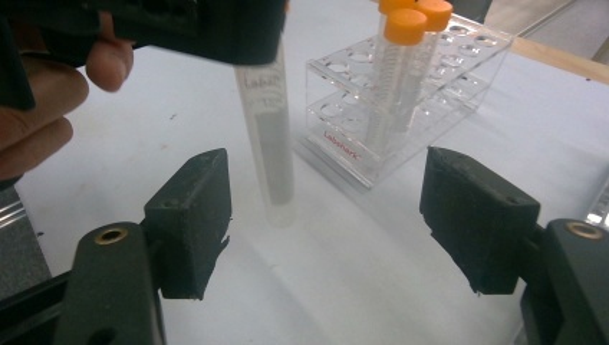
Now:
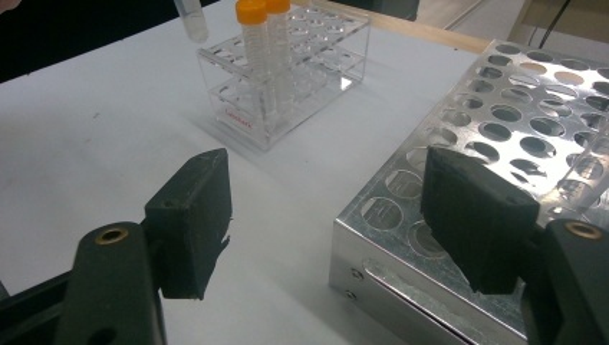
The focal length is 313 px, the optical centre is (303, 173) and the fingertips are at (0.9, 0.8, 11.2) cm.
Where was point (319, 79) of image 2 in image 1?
[441, 109]
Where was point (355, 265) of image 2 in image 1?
out of view
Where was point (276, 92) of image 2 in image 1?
[397, 124]
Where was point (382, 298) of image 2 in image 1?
out of view
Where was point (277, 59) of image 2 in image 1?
[411, 87]
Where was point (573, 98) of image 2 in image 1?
out of view
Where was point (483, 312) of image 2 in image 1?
out of view
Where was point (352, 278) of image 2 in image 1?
out of view
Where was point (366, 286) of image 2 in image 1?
out of view
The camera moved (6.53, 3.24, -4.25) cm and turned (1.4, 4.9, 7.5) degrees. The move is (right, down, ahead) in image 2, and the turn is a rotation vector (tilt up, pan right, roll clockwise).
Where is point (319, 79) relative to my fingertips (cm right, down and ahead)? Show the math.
In image 1: (441, 109)
Lens distortion: small
Without the rotation = (441, 109) rotated by (-1.4, -4.9, -7.5) degrees = (401, 104)
Shift in x = 401 - 319 = 82 px
Pixels from centre = 401 - 303 = 98 px
Depth = (focal length * move right - pixels from centre * move ahead) / shift = (313 * 6.53 - 98 * (-4.25)) / 82 = (2043.89 - (-416.5)) / 82 = 2460.39 / 82 = 30.0 cm
Right of the camera = (x - centre x) * depth / focal length = (319 - 303) * 30.0 / 313 = 1.5 cm
Down from the camera = (y - centre y) * depth / focal length = (79 - 173) * 30.0 / 313 = -9.0 cm
Offset = (right, down, depth) - fingertips = (1.5, -9.0, 30.0) - (0.9, 0.8, 11.2) = (0.6, -9.8, 18.8) cm
Between the fingers? no
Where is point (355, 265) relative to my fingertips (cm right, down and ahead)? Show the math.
In image 1: out of view, so can't triangulate
Depth by eye ≈ 16.0 cm
Right of the camera = (x - centre x) * depth / focal length = (355 - 303) * 16.0 / 313 = 2.7 cm
Down from the camera = (y - centre y) * depth / focal length = (265 - 173) * 16.0 / 313 = 4.7 cm
Offset = (right, down, depth) - fingertips = (2.7, 4.7, 16.0) - (0.9, 0.8, 11.2) = (1.8, 3.9, 4.8) cm
Between the fingers? no
